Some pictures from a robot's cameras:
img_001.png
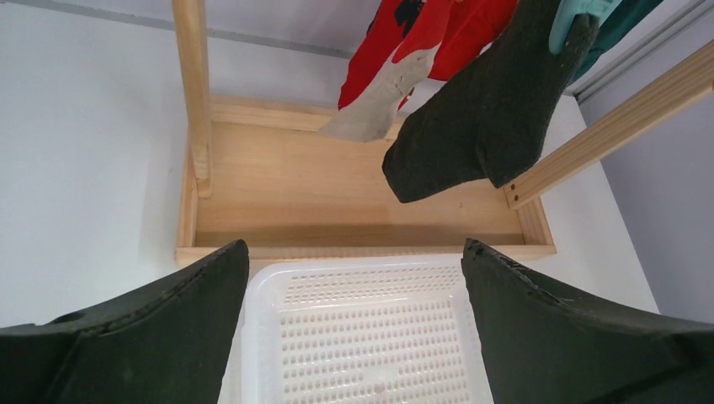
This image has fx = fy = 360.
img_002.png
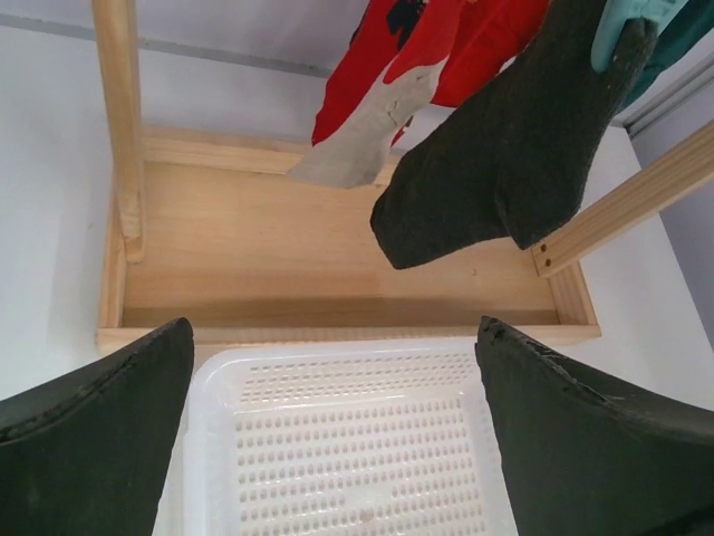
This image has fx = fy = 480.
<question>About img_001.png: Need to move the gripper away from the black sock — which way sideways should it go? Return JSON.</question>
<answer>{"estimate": "left"}</answer>
